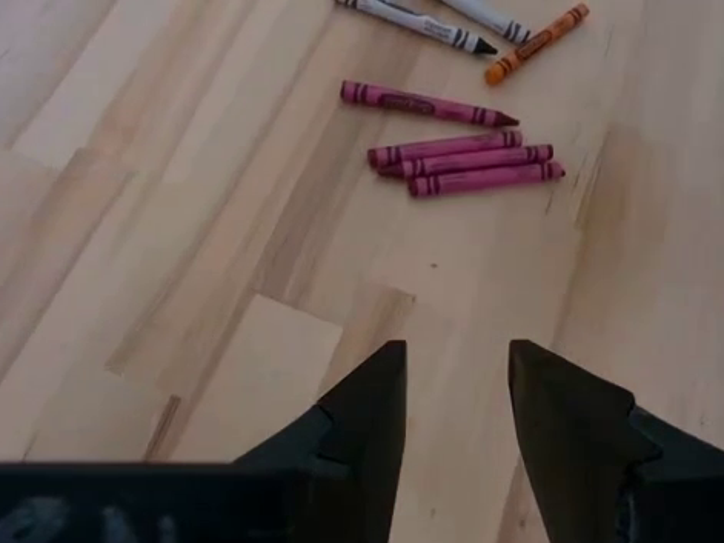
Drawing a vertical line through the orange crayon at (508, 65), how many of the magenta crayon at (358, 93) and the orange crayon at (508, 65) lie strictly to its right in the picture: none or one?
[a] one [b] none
[b] none
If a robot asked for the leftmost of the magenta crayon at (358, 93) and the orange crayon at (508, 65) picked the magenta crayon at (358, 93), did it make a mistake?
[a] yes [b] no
[b] no
